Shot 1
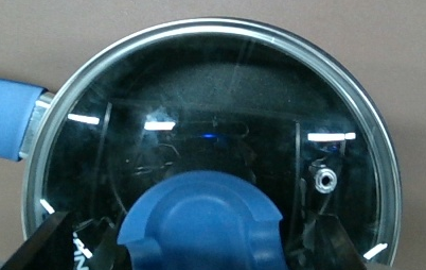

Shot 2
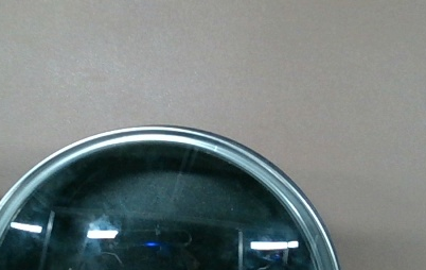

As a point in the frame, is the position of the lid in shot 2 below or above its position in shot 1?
Below
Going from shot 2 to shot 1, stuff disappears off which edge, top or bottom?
Top
